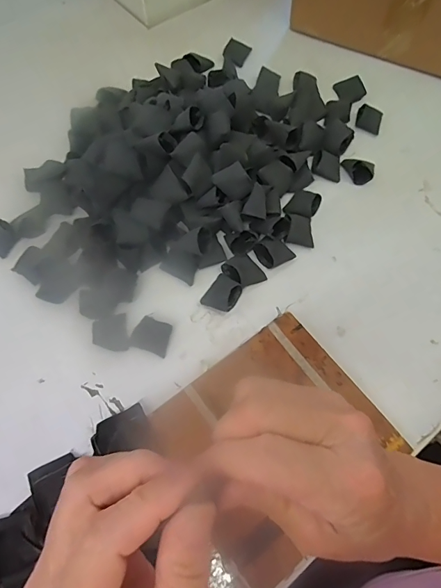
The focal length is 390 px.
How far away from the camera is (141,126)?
1.495 ft

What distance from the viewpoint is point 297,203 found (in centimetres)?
47.6

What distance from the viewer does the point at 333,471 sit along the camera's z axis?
146 mm

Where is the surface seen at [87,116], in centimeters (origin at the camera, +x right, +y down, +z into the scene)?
(-16.7, -22.4, 48.8)

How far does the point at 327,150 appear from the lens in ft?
1.668

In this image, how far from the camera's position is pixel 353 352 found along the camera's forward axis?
42.1 centimetres

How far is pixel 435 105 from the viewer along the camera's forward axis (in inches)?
21.68

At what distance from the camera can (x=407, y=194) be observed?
500 millimetres

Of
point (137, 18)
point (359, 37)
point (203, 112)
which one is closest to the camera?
point (203, 112)

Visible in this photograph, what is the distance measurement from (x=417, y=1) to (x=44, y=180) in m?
0.542

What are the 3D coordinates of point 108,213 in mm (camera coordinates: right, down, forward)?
(-126, -91, 436)

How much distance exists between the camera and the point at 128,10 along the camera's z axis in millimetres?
662

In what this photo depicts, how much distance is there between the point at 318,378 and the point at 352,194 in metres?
0.246

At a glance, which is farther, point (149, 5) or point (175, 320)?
point (149, 5)

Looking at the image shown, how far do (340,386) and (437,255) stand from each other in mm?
217

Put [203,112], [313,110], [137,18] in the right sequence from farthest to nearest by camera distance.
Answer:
1. [137,18]
2. [313,110]
3. [203,112]

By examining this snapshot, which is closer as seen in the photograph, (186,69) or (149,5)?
(186,69)

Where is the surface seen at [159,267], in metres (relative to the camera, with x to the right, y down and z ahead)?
(-0.071, -0.030, 0.450)

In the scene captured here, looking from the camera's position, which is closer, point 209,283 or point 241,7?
point 209,283

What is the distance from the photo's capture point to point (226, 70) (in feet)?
1.817

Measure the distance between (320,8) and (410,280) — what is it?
45.2 cm

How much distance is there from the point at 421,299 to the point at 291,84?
364 mm

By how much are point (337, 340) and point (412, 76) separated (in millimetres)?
428
